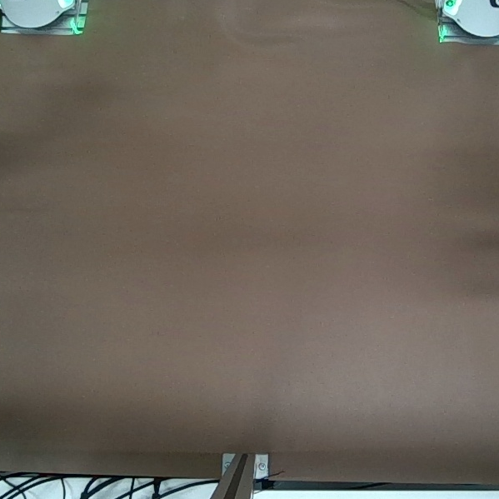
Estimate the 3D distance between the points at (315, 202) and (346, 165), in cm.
10.8
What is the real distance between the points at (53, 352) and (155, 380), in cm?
20.0
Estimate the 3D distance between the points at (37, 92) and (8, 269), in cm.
40.3
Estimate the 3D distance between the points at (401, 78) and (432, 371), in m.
0.63
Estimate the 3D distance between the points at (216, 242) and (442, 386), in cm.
50.7
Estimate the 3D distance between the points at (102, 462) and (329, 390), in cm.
42.5
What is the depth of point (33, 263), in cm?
107.7
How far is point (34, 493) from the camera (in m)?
0.95
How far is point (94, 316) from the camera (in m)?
1.05
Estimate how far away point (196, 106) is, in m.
1.19
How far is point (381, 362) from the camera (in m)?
1.02
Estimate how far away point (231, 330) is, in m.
1.04
